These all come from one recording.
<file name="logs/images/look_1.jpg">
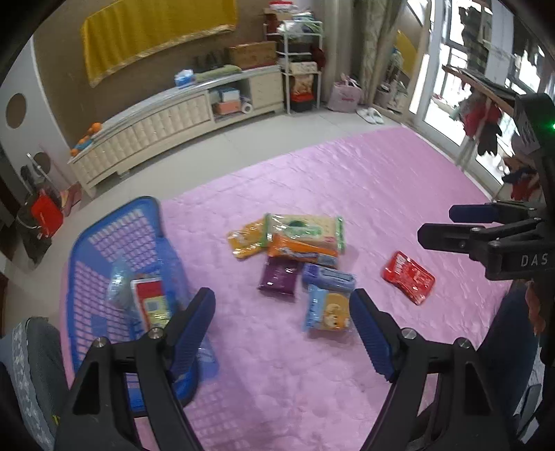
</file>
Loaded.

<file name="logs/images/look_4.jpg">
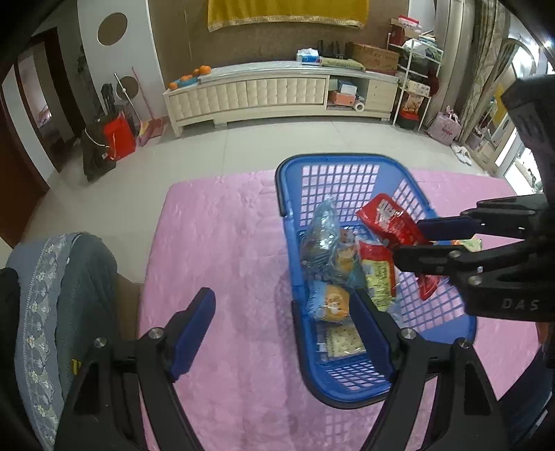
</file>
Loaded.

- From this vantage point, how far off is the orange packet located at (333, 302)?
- roughly 23.3 cm
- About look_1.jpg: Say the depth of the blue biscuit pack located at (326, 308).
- roughly 25.6 cm
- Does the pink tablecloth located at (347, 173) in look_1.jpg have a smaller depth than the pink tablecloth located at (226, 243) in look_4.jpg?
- no
